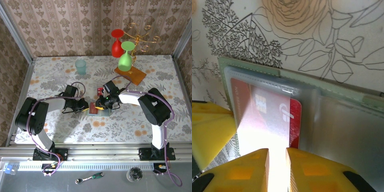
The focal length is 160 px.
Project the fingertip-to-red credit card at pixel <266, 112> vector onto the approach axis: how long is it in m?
0.012 m
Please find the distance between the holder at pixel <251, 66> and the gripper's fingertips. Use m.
0.059 m
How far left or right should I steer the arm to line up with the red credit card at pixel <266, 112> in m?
Left by 0.007 m
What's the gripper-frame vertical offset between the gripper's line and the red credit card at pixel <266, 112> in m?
Up by 0.023 m
